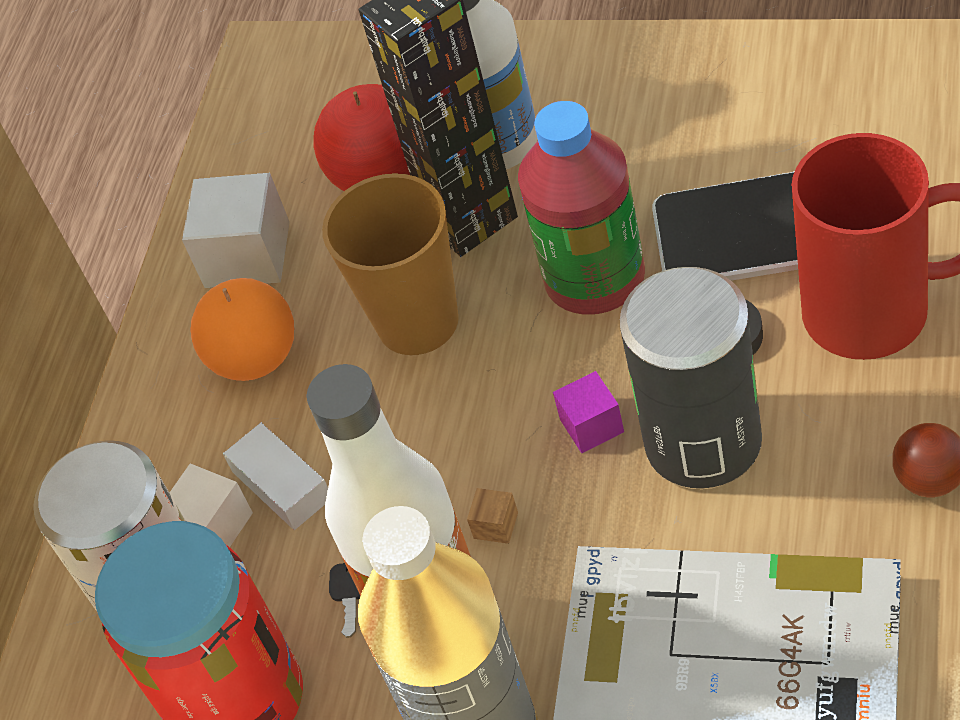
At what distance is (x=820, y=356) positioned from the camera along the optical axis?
43.29 inches

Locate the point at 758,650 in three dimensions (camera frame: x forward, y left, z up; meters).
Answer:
(0.977, -0.142, -0.148)

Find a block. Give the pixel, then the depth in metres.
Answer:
(492, 515), 1.051 metres

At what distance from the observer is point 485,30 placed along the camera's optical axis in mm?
1150

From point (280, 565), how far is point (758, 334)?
304 millimetres

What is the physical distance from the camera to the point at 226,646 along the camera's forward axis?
0.931 m

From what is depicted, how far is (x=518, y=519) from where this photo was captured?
107.1 cm

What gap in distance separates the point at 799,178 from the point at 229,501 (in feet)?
1.195

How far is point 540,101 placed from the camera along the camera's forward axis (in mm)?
1261

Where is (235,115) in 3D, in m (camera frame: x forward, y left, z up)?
(1.305, 0.167, 0.167)

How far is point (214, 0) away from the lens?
94.55 inches

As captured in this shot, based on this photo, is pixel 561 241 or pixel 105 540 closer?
pixel 105 540

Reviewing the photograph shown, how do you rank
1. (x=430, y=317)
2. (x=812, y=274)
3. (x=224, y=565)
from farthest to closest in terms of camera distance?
(x=430, y=317) > (x=812, y=274) > (x=224, y=565)

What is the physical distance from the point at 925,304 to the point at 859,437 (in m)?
0.089

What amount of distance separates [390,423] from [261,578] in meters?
0.121

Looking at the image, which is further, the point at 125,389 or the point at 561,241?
the point at 125,389

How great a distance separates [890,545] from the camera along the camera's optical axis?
1.019m

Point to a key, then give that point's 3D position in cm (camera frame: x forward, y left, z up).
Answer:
(344,594), at (105.9, 7.5, -13.0)

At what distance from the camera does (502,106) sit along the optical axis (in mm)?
1188
